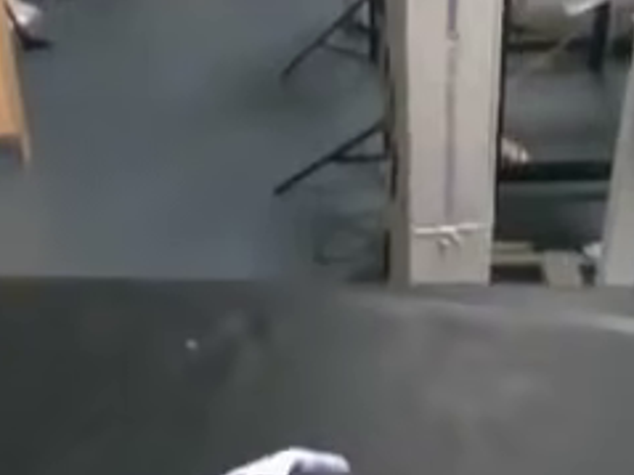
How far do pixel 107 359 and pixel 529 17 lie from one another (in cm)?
318.7

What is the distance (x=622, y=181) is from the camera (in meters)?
1.39

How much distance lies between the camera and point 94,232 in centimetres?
229.2

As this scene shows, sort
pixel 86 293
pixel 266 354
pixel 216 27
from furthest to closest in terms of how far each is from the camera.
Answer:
pixel 216 27 → pixel 86 293 → pixel 266 354

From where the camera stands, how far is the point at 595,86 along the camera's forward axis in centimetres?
306.5

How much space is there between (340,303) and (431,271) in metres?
0.82

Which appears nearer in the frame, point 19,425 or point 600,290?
point 19,425

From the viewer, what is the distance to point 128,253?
85.84 inches

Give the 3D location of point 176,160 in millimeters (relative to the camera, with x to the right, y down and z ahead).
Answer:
(-437, -234, 2672)

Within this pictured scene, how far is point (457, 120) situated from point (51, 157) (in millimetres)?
1903

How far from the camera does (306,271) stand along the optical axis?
205.8 cm

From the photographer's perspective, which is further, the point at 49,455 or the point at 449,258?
the point at 449,258

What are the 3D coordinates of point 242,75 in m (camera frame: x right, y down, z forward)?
(-0.291, -0.609, 3.345)

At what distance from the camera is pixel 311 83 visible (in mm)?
3237

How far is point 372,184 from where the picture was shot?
245.8 cm

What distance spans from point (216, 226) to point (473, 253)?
1.15 meters

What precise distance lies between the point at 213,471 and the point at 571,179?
2189 millimetres

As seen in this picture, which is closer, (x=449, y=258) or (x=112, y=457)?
(x=112, y=457)

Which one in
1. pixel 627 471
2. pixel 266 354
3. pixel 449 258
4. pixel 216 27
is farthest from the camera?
pixel 216 27

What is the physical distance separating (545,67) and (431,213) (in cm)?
220.6

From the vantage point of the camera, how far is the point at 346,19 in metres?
3.59

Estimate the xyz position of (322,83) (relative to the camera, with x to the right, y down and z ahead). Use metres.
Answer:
(0.008, -0.551, 3.228)

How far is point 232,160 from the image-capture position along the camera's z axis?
264.8cm
